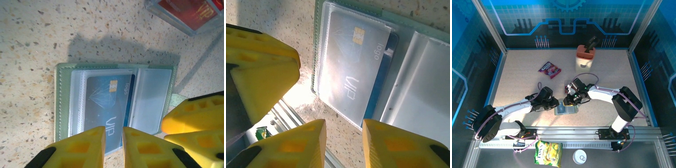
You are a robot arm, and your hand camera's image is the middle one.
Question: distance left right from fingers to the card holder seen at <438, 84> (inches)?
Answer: Laterally, the card holder seen at <438, 84> lies away from the gripper tips by 2.0in right.

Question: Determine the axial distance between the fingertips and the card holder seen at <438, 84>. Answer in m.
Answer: The approach depth from the fingertips to the card holder seen at <438, 84> is about 0.012m.

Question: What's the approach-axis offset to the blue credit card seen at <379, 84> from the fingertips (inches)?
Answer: Counting only the direction the gripper points, the blue credit card seen at <379, 84> is ahead of the jaw tips by 1.3in.

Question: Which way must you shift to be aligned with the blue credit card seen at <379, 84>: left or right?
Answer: In this image, the blue credit card seen at <379, 84> sits on the gripper's right.

